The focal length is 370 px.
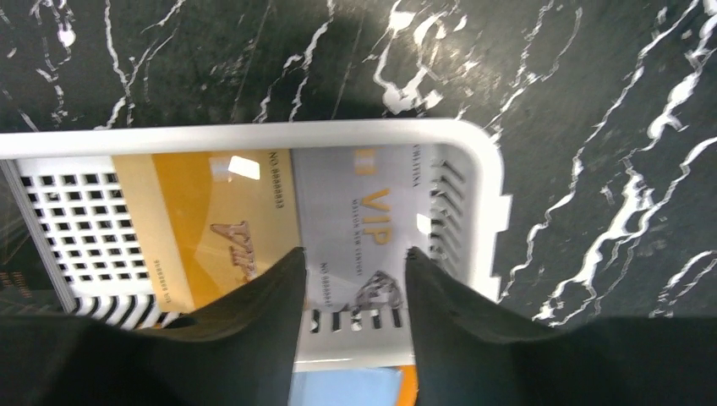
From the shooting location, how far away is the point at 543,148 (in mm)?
168

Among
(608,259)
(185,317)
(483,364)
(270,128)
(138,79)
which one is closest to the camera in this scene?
(483,364)

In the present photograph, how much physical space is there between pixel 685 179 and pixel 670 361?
19.8 cm

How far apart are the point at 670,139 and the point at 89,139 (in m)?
0.237

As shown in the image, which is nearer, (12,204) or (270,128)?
(270,128)

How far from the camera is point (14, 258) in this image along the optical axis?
0.170 m

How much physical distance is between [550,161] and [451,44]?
7.1 cm

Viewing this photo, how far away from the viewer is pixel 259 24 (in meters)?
0.144

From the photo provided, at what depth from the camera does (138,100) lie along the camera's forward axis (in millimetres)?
153

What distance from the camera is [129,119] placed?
15.6 centimetres

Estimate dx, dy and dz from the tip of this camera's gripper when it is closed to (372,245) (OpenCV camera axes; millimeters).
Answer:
(8, -1, 17)

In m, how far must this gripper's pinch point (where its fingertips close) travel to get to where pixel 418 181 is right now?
0.041

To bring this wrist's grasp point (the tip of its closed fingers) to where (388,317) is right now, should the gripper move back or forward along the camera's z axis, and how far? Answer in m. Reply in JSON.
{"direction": "forward", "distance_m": 0.027}

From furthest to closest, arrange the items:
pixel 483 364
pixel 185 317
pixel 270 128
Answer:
pixel 270 128
pixel 185 317
pixel 483 364

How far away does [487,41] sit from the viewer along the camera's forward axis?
149 mm

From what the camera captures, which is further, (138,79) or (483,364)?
(138,79)

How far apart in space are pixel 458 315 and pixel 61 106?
0.583 ft

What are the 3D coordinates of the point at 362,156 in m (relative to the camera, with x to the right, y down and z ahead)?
(0.001, -0.021, 0.151)

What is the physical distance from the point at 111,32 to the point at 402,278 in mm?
159

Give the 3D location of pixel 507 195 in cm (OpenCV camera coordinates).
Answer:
(7.2, -0.5, 17.6)

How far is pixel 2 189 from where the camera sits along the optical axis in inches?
6.19

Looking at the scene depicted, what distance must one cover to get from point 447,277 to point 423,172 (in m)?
0.057

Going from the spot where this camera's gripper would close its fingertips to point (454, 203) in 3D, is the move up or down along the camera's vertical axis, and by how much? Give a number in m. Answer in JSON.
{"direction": "up", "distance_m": 0.020}

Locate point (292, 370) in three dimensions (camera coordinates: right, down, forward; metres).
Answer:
(-0.022, 0.053, 0.119)

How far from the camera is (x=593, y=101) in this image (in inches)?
6.30

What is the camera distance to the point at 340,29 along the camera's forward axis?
145 mm

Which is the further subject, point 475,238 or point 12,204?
point 12,204
